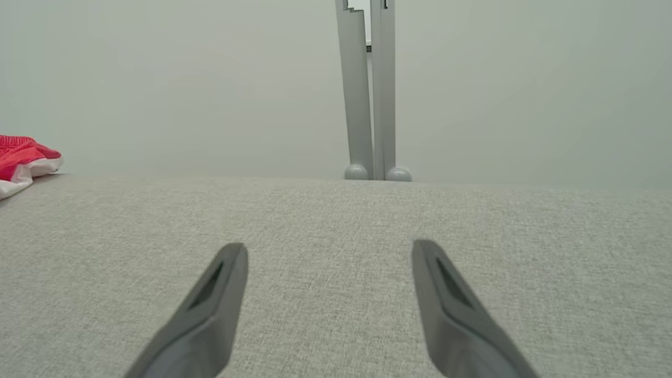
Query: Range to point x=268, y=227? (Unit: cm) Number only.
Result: 28.5
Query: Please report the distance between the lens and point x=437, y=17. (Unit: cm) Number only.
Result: 54.7
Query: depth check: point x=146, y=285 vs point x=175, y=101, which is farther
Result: point x=175, y=101
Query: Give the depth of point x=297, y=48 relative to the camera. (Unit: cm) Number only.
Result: 61.8
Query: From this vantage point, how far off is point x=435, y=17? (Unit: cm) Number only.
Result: 54.6
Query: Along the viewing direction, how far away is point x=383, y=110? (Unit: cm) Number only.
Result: 62.1
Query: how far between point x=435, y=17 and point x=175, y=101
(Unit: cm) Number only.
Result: 43.6
